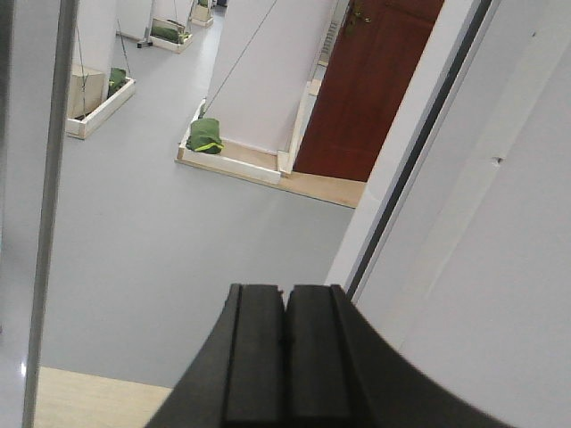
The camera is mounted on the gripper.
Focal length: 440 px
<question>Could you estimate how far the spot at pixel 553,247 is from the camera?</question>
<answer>It's 0.324 meters away.</answer>
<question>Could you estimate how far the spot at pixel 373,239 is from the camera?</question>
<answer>It's 0.356 meters away.</answer>
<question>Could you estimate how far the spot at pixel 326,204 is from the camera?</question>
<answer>It's 2.675 meters away.</answer>
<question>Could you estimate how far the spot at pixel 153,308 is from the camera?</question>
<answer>It's 1.530 meters away.</answer>
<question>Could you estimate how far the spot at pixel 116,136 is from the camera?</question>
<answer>It's 2.655 meters away.</answer>
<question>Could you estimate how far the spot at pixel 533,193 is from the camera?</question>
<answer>It's 0.316 meters away.</answer>
